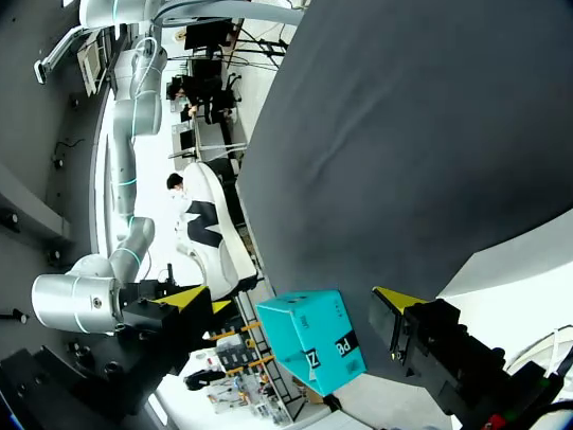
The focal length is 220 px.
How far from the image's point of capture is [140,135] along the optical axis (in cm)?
55.0

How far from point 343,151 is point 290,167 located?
0.248 metres

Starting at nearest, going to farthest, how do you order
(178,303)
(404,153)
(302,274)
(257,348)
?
(178,303) → (404,153) → (302,274) → (257,348)

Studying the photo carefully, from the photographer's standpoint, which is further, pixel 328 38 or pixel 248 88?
pixel 248 88

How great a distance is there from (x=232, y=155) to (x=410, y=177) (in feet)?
11.638

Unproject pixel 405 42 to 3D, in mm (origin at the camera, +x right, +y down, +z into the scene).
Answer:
(195, -282, 248)

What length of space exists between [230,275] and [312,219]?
33.9 centimetres

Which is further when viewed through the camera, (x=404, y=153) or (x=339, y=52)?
(x=339, y=52)

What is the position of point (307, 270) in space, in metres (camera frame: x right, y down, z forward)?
(0.070, 0.186, 0.730)

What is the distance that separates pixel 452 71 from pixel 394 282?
1.300 feet

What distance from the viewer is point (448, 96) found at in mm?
225

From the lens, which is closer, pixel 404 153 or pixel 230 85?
pixel 404 153

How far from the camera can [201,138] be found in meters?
3.779

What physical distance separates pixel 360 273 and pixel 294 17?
3.507 ft

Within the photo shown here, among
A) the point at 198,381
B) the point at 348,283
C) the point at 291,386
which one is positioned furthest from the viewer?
the point at 291,386

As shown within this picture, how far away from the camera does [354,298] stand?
20.91 inches

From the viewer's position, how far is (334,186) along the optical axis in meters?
0.518

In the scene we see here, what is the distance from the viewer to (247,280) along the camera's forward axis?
14.45 inches

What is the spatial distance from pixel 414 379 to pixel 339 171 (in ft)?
1.795

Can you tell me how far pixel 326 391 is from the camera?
0.466 m

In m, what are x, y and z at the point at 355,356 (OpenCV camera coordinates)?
(0.195, 0.410, 0.530)

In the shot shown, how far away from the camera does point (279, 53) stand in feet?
4.006

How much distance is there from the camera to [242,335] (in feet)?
8.527
